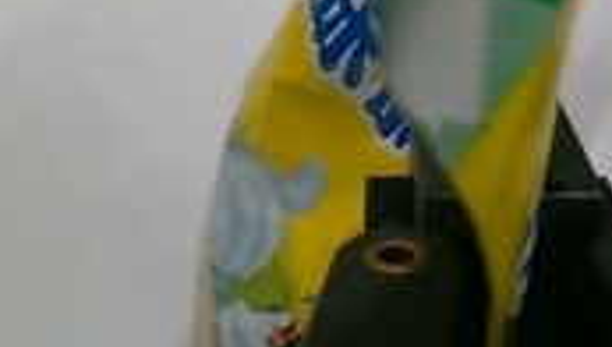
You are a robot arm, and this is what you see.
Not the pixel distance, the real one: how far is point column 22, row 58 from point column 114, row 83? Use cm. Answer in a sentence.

As the crow flies, point column 22, row 58 to point column 114, row 83 is 3.0 centimetres.

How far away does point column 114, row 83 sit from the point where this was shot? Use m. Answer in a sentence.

In this image, the depth of point column 114, row 83 is roughly 0.254 metres.

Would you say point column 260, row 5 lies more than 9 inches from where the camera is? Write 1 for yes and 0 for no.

1

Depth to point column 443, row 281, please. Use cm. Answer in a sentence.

The range from the camera to point column 443, row 281 is 7.2 centimetres.

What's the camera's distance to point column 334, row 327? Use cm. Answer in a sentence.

The z-distance from the camera to point column 334, row 327 is 6.7 centimetres.

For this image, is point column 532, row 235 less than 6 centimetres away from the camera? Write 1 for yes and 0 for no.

0

